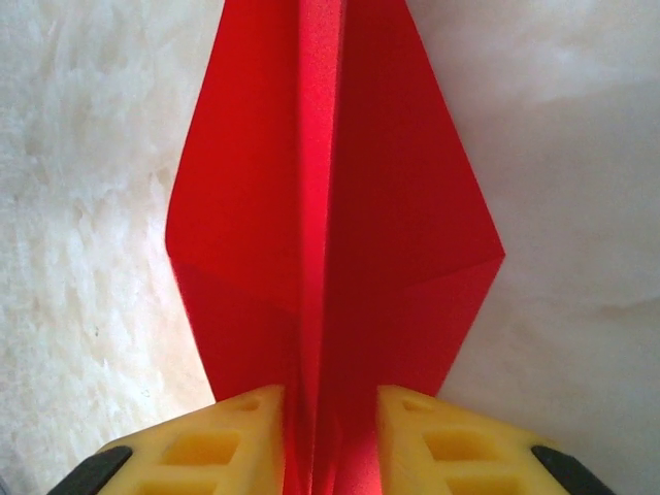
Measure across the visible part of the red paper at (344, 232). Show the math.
Actual size ≈ 7.5 cm
Edge pixels: (179, 284), (479, 191)
Apparent size = √((479 − 179)² + (284 − 191)²) = 314 px
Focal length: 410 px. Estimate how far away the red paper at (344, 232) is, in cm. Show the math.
Distance from the camera = focal length × actual size ÷ apparent size = 410 × 7.5 ÷ 314 = 9.8 cm
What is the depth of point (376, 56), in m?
0.088
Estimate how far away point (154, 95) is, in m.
0.165
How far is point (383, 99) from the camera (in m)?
0.088
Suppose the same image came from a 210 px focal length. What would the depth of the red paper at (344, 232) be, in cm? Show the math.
Distance from the camera = focal length × actual size ÷ apparent size = 210 × 7.5 ÷ 314 = 5.0 cm
